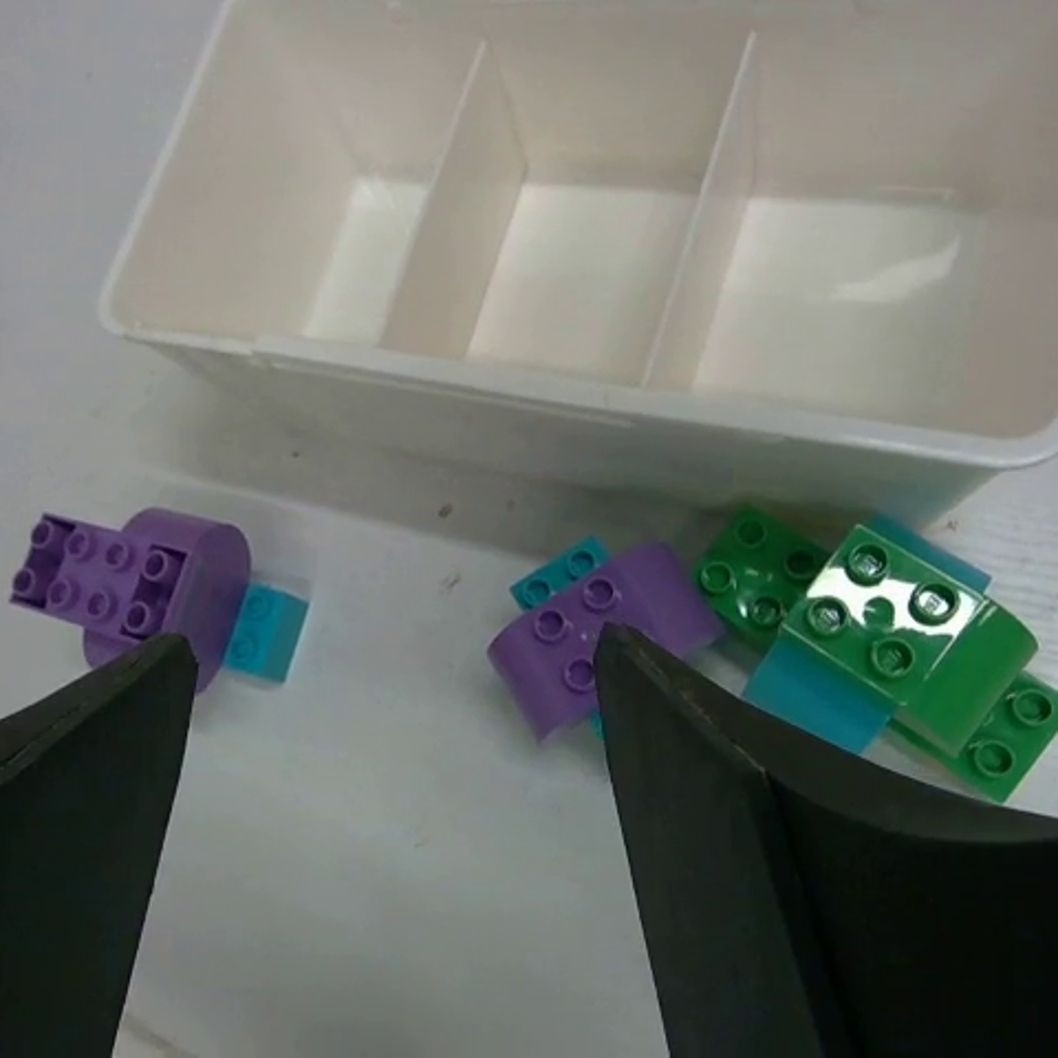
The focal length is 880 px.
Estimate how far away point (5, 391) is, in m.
0.420
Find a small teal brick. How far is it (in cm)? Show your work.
Location: (274, 616)
Opposite edges: (252, 676), (280, 592)
Apparent span = √((280 − 252)² + (676 − 592)²) = 89 px
Physical span ≈ 3.1 cm
Distance from the camera = focal length × physical span ÷ apparent span = 880 × 3.1 ÷ 89 = 30.7 cm
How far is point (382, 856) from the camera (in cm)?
29.1
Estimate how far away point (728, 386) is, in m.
0.292
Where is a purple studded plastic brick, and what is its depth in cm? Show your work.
Location: (642, 589)
Opposite edges: (511, 691), (693, 582)
Apparent span = √((693 − 511)² + (691 − 582)²) = 212 px
Physical span ≈ 6.0 cm
Distance from the camera = focal length × physical span ÷ apparent span = 880 × 6.0 ÷ 212 = 24.9 cm
